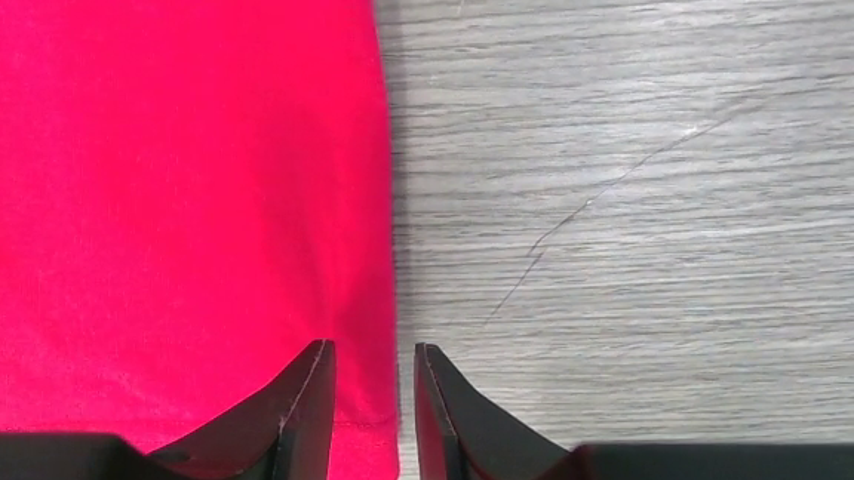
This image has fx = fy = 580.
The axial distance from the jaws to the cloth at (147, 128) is 4cm.
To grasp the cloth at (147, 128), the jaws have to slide left.
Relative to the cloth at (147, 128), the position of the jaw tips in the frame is lower.
